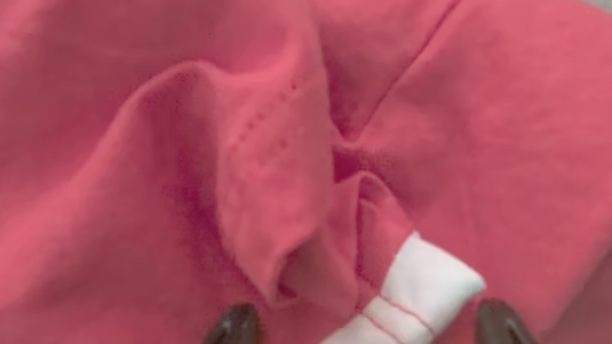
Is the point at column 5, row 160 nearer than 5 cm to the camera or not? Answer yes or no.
No
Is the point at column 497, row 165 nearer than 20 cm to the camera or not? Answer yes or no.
Yes
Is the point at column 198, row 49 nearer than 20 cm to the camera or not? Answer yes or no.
Yes
